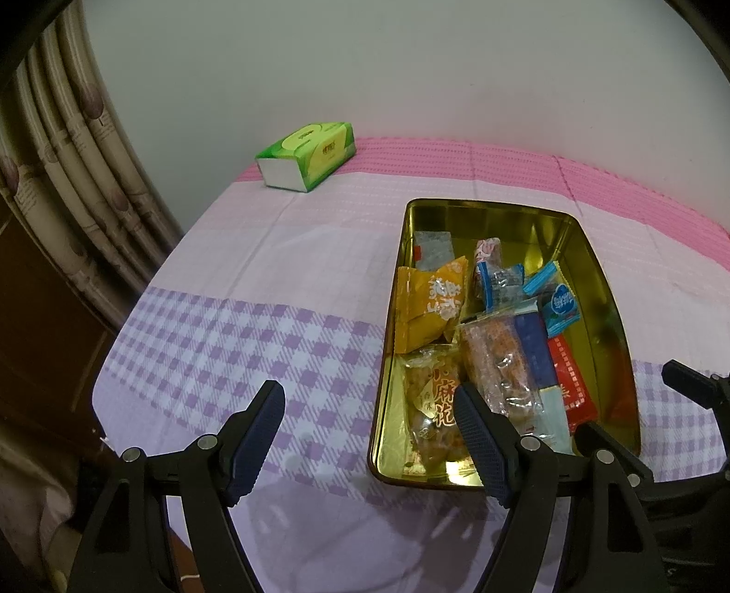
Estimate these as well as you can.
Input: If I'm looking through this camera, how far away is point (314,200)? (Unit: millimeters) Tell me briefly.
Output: Close to 368 mm.
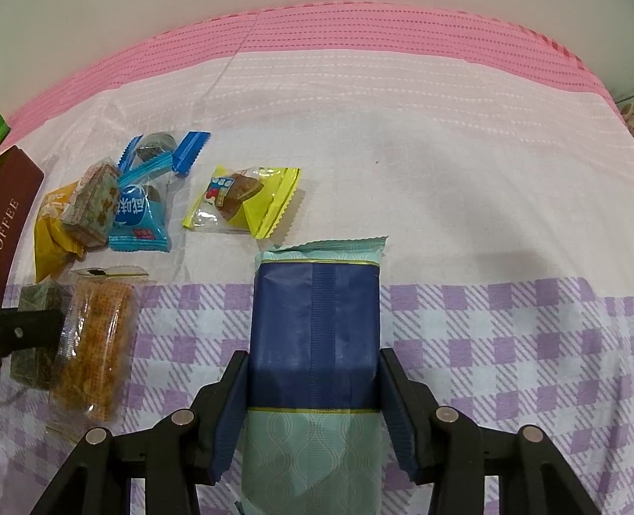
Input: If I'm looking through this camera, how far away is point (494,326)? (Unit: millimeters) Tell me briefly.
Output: Close to 124 mm.
